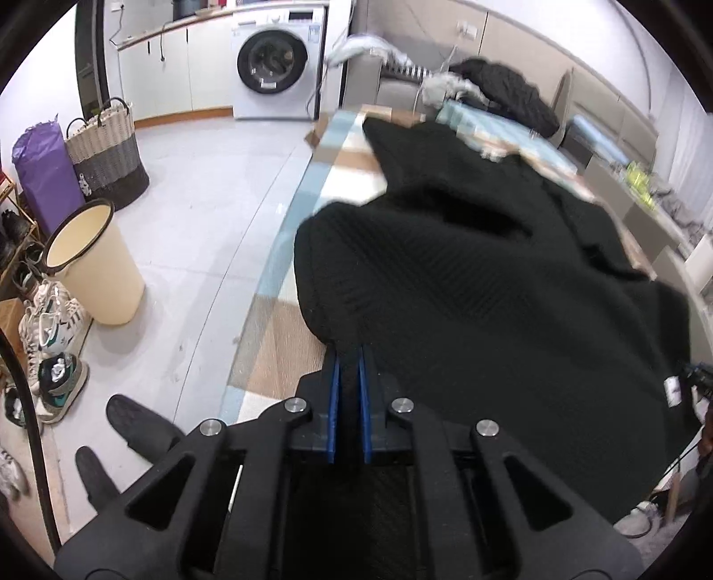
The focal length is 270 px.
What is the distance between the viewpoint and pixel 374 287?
7.04 inches

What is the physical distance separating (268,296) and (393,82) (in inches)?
69.01

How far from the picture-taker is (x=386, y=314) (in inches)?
6.79

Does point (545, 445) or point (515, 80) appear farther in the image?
point (515, 80)

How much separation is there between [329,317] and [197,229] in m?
1.063

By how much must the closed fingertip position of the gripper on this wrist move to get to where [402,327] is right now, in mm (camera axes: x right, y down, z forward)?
(34, -6, 39)

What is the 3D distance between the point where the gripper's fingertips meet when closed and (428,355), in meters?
0.059

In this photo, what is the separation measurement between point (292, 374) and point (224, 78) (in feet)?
8.048

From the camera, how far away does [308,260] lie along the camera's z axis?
181mm

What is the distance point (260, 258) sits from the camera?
3.045ft

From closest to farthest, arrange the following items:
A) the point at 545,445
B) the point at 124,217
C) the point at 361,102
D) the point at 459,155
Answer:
the point at 545,445
the point at 459,155
the point at 124,217
the point at 361,102

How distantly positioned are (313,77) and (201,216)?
1299 mm

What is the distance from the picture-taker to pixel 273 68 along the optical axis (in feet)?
4.971

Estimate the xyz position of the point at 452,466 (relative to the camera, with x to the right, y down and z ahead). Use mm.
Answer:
(25, 44, 51)

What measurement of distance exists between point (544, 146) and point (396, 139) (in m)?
1.444

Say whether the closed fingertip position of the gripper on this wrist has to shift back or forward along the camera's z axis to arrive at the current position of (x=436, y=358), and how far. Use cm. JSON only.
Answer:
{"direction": "forward", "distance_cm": 2.9}

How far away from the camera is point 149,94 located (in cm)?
167.6

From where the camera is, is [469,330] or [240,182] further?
[240,182]

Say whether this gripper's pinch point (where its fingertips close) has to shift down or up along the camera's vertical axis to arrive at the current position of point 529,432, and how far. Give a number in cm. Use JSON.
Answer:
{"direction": "down", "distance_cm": 6.4}

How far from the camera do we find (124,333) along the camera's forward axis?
0.660 m

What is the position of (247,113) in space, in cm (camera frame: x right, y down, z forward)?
(-80.9, -133.5, 179.1)

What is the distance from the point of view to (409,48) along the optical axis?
1.613 meters

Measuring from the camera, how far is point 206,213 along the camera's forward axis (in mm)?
1056

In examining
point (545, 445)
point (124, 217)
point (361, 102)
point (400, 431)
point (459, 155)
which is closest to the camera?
point (400, 431)

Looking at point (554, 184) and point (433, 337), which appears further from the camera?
point (554, 184)

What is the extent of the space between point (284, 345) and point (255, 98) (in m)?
2.205

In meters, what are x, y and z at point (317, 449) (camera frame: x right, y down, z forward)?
(-0.008, 0.045, 0.064)
